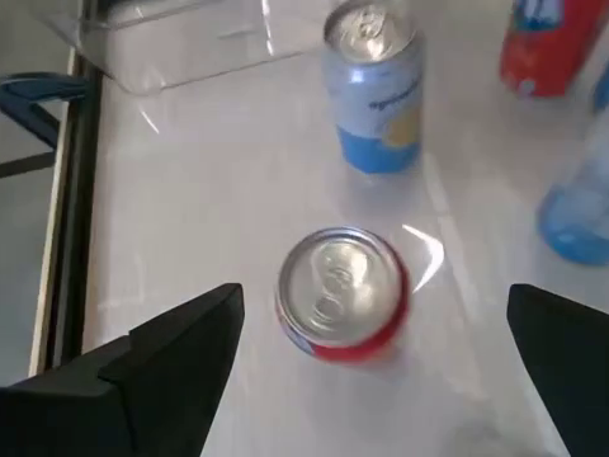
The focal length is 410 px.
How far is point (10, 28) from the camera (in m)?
2.006
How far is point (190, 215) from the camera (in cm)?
35.2
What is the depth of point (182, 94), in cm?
40.4
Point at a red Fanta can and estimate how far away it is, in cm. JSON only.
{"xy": [557, 26], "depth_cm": 27.2}
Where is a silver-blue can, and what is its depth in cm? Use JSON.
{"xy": [373, 43], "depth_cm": 23.2}
